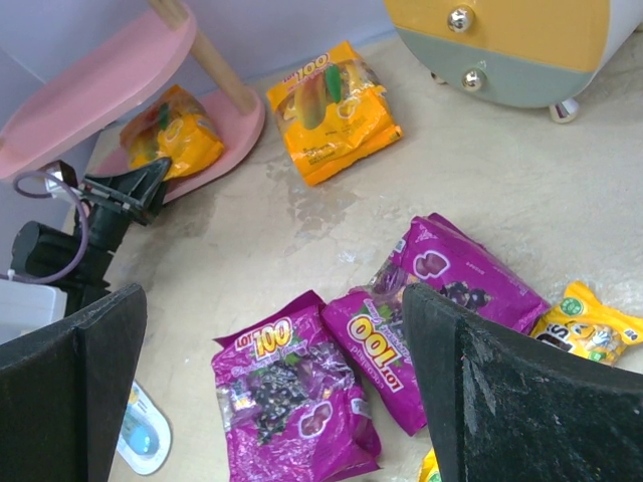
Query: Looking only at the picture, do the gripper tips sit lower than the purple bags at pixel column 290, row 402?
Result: no
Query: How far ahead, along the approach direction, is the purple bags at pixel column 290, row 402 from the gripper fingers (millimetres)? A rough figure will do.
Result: 61 millimeters
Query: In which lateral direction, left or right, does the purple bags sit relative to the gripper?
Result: right
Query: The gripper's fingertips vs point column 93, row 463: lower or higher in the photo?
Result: higher
